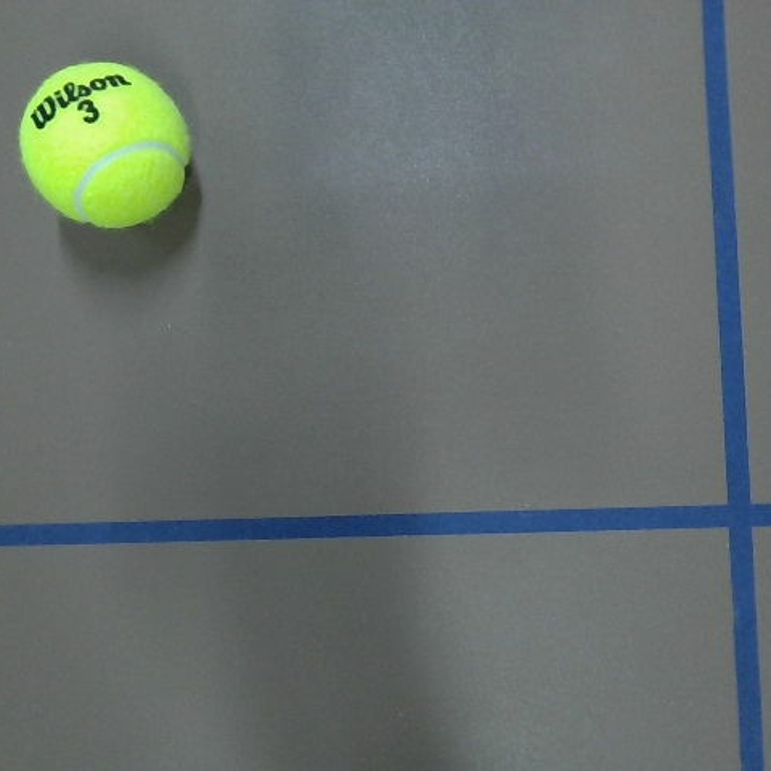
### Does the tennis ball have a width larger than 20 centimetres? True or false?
False.

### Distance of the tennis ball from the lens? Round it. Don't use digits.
Twenty-nine centimetres.

